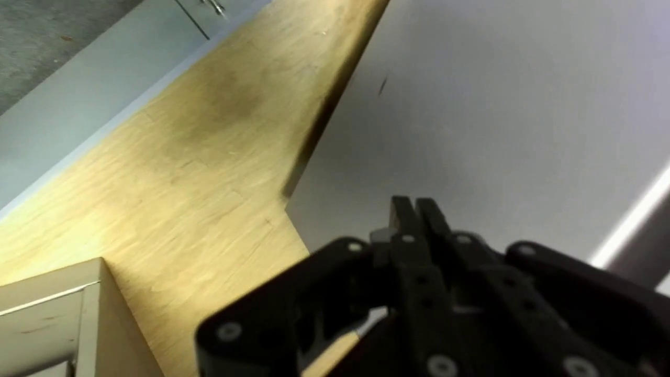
Determine whether pixel 400,215 is positioned farther from the camera than pixel 545,354.
Yes
Would you say pixel 490,258 sits under 8 in away from the camera?
Yes
Pixel 313,262 or pixel 429,228, farther from camera?
Pixel 429,228
please estimate depth for pixel 534,298
Measure in inches. Round it.
4 in
Give the depth of pixel 453,315 relative to the camera. Measure in inches. Round it.
4 in
